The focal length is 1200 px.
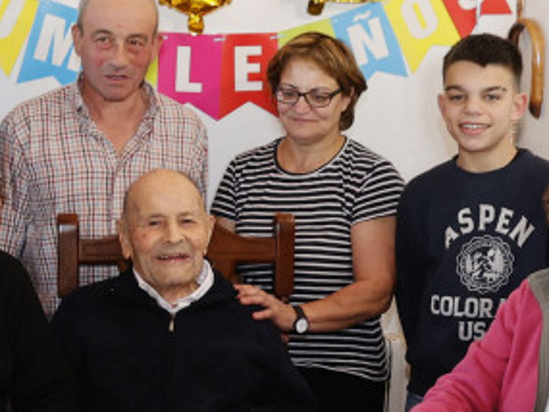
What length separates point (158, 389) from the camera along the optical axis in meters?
2.69

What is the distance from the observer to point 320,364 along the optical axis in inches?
128

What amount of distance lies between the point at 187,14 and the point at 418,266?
1315 millimetres

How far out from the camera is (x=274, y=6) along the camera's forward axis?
162 inches

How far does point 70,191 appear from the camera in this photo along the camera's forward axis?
126 inches

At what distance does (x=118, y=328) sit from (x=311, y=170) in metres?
0.86

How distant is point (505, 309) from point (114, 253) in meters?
1.00

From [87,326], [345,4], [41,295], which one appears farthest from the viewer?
[345,4]

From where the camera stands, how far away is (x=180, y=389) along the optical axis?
8.79 feet

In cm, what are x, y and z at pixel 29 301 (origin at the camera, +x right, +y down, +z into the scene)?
(-56, 22, 270)

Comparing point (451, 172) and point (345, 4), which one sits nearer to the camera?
point (451, 172)

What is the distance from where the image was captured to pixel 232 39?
409 cm

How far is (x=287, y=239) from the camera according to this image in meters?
3.10

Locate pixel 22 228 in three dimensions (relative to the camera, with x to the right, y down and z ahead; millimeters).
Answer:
(-685, 60, 3229)

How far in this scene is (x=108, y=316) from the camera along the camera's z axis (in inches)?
108

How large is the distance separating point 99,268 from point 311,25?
1370mm

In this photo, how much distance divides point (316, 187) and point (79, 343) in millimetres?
882

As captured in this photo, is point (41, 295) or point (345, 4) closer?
point (41, 295)

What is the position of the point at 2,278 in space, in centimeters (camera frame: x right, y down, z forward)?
(-62, 16, 269)

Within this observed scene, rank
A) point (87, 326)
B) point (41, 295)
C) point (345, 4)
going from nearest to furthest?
1. point (87, 326)
2. point (41, 295)
3. point (345, 4)

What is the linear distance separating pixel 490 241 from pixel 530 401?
0.89 m

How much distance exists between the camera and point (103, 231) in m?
3.22

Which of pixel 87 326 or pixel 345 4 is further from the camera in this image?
pixel 345 4
